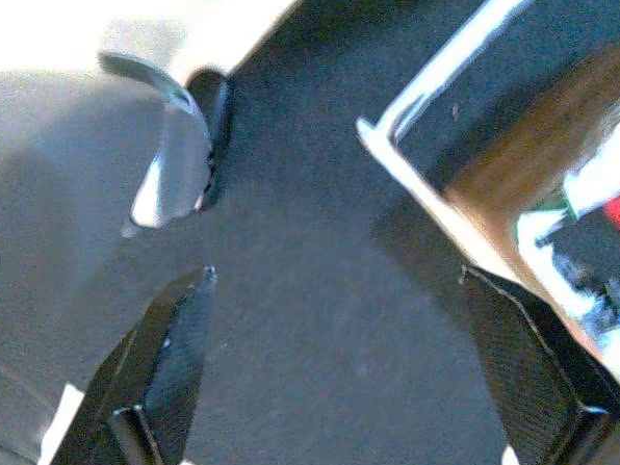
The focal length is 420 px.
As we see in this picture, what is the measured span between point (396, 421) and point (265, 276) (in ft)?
1.100

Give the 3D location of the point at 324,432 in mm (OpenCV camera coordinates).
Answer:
(24, 340, 723)

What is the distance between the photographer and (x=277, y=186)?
0.599 meters

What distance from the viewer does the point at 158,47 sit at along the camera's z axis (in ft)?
1.831

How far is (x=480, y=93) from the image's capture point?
0.550 metres

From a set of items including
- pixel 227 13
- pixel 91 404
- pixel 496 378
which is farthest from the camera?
pixel 227 13

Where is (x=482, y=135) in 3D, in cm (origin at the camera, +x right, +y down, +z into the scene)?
(23.0, -12.9, 56.4)

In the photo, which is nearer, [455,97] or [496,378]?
[496,378]

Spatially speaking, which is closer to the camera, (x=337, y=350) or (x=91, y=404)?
(x=91, y=404)

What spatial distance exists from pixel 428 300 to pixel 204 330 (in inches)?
23.28

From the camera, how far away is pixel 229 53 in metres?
0.567

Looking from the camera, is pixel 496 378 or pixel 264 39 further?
pixel 264 39

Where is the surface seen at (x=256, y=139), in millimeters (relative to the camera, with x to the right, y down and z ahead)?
(-75, -129, 584)

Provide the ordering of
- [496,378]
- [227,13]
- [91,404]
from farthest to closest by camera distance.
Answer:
[227,13] → [496,378] → [91,404]

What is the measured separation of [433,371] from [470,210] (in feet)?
1.043

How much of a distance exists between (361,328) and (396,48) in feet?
1.332

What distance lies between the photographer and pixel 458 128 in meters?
0.564

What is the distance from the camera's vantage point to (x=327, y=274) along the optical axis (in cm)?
63.5

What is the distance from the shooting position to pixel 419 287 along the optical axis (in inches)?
25.24

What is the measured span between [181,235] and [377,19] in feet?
1.321

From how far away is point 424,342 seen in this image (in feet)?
2.186

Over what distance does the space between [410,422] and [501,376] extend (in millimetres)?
688

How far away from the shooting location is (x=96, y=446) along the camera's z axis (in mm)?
61
